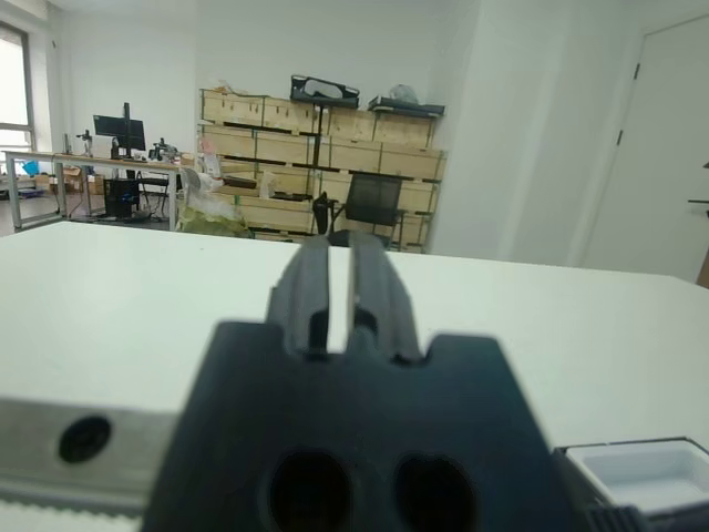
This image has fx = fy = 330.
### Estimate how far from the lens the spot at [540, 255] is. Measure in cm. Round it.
248

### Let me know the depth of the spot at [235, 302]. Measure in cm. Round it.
38

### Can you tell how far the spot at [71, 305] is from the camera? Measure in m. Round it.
0.33

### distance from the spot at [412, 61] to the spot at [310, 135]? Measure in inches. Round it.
44

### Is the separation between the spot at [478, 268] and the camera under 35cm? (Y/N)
N

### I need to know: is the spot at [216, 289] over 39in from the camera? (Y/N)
N

